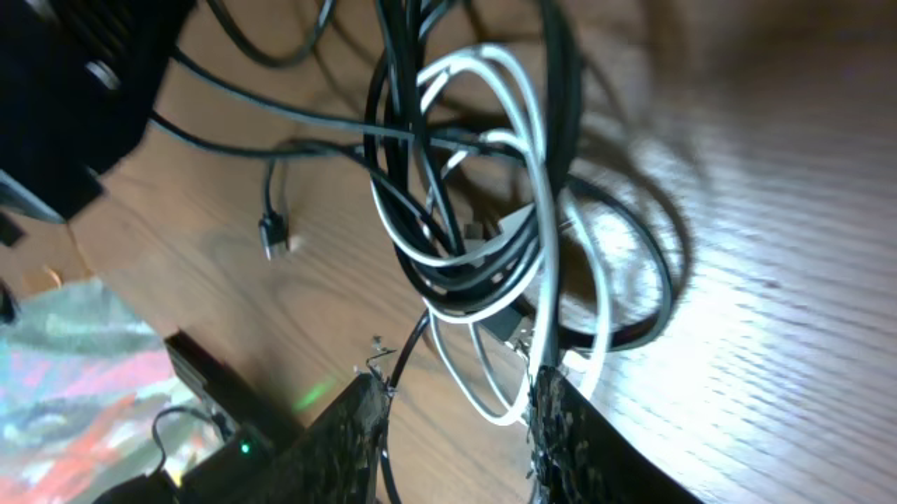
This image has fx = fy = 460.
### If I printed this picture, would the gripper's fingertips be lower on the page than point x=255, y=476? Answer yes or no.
No.

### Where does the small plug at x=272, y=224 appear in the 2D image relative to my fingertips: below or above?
Above.

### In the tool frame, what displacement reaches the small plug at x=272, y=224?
Left 10.3 cm, then down 2.7 cm, then forward 17.9 cm.

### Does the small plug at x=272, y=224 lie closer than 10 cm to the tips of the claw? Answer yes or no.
No.

